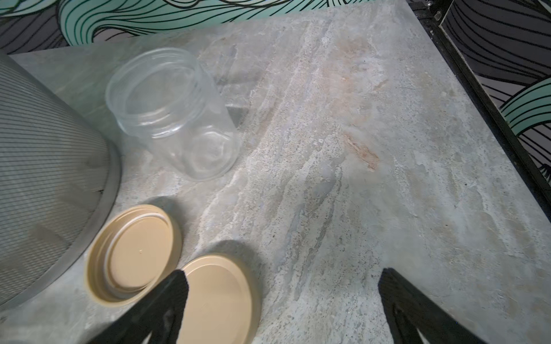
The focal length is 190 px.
Should the end effector go left or right so it's aligned with the lid at (222,305)? Tell me briefly.

My answer: left.

To point my fingers straight at the lid at (222,305), up or down in my image? Answer in a sentence.

That's a move down.

Along the tool's pointing axis, how far past the tip is the lid at (222,305)? A rough figure will do. Tell me briefly.

39 millimetres from the fingertips.

